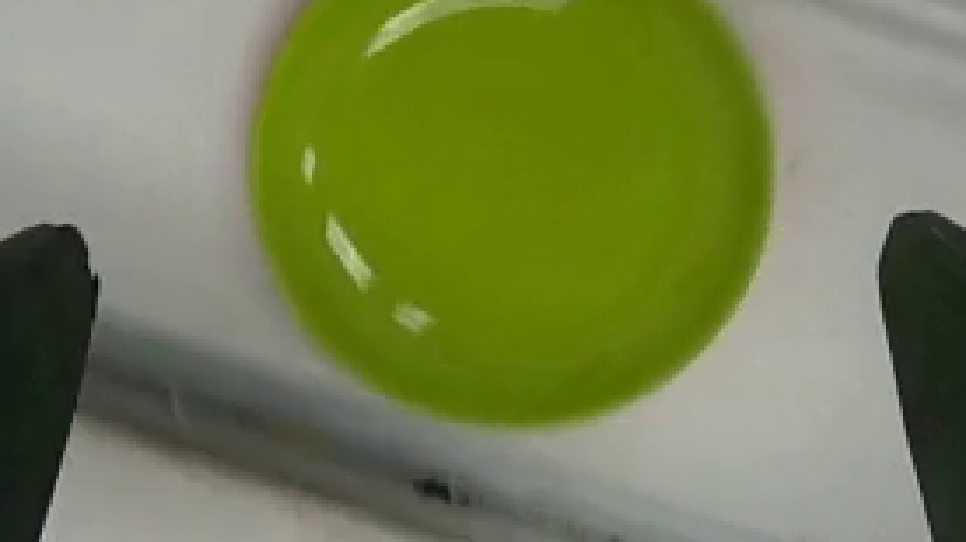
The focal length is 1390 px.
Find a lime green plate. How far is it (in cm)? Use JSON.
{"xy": [516, 169], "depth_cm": 41.9}
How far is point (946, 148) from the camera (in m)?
0.417
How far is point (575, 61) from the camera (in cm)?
41.6
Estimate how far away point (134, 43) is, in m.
0.421
